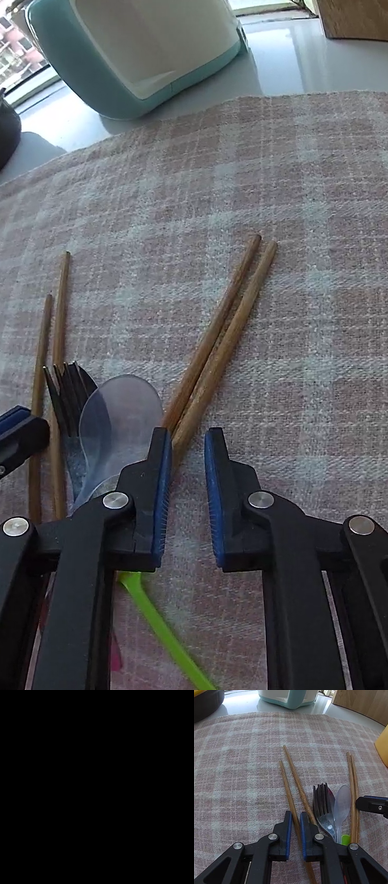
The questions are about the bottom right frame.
[INFO] nearest to cam (the outer chopstick seen at (286, 784)|the point at (341, 737)): the outer chopstick seen at (286, 784)
[INFO] foreground pick, the fork seen at (321, 797) vs the point at (212, 727): the fork seen at (321, 797)
[INFO] distance camera to the point at (294, 813): 0.128 m
[INFO] closer to viewer the point at (347, 704) vs the checked cloth seen at (221, 780): the checked cloth seen at (221, 780)
